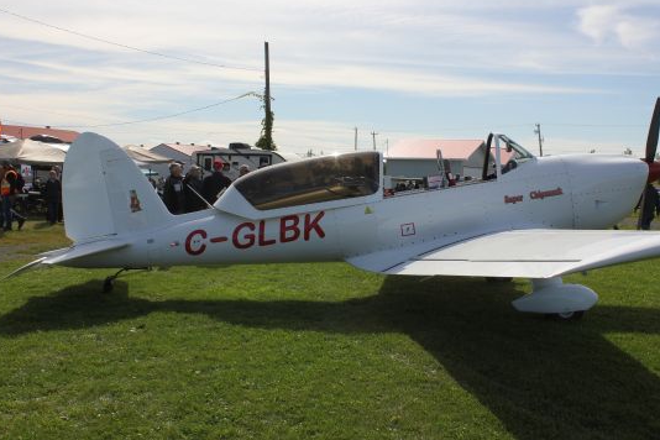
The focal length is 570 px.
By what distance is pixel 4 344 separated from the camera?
5436mm

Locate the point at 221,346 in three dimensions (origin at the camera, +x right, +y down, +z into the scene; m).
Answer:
(-1.02, 1.20, 5.41)

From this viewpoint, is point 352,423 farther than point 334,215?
No

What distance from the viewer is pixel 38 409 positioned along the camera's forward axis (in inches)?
162

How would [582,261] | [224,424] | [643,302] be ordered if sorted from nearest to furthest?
[224,424] → [582,261] → [643,302]

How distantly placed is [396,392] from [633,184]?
5315 millimetres

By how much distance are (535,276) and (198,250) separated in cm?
399

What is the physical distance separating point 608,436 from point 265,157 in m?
19.2

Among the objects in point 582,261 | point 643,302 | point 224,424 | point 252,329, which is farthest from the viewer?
point 643,302

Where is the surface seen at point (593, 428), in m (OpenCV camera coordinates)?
(1.80, 1.42, 3.83)

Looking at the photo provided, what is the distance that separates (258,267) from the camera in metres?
9.68

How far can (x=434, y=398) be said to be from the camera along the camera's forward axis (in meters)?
4.27

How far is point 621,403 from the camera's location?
419 cm

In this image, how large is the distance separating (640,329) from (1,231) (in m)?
14.9

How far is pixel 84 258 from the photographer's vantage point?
693 centimetres

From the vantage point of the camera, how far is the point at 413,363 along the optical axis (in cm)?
498

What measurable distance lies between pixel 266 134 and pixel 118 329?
89.5 feet

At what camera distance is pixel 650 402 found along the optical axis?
4.21 meters

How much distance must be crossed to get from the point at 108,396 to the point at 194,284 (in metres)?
3.73

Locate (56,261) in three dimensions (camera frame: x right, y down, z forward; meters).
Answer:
(-3.12, 0.47, 6.60)

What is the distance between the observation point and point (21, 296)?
7.29 m

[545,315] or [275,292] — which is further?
[275,292]

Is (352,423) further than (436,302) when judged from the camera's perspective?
No
